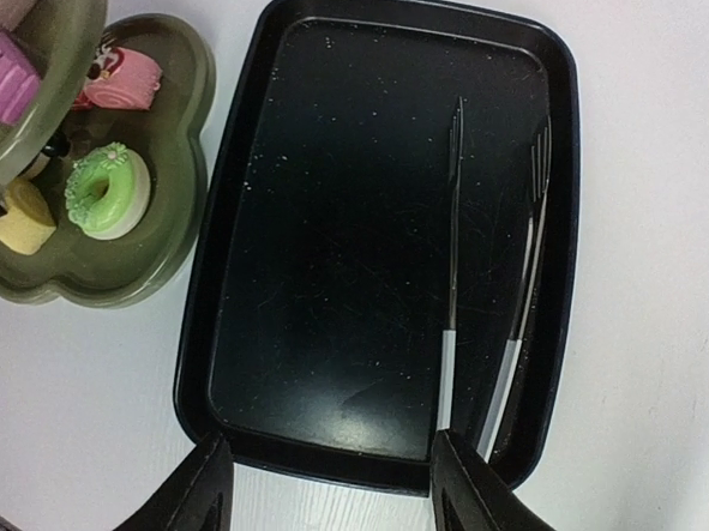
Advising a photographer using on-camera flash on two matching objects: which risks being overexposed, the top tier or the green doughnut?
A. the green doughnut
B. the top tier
B

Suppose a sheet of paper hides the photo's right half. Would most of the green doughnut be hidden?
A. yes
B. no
B

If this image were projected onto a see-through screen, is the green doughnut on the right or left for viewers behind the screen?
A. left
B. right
B

